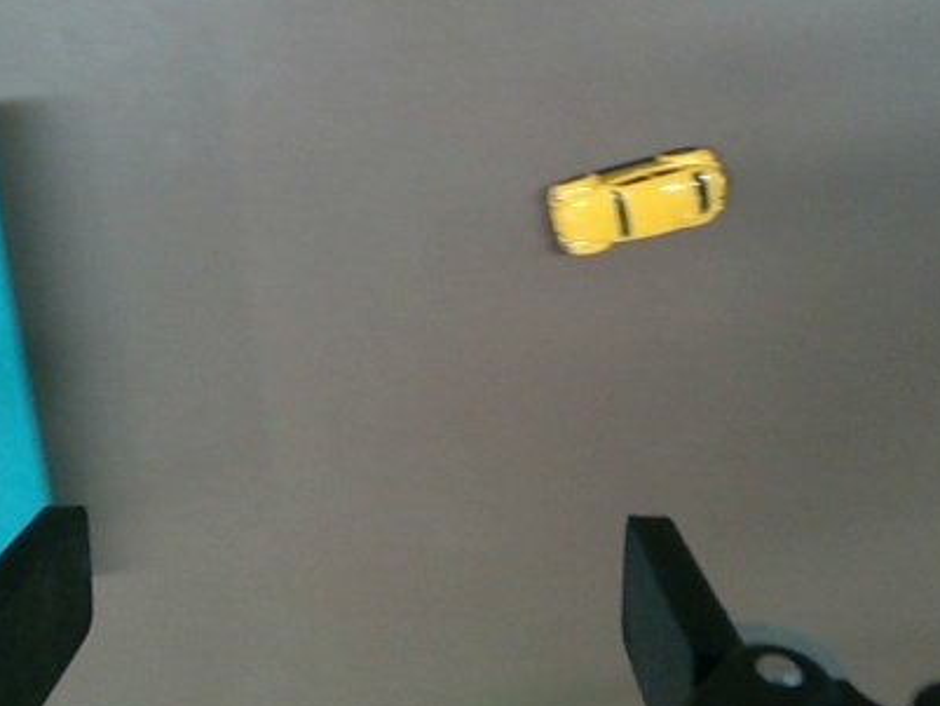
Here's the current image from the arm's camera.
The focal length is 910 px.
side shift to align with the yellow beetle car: Right by 163 mm.
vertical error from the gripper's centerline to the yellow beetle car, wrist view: Up by 48 mm.
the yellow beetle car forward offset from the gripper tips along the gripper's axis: 384 mm.
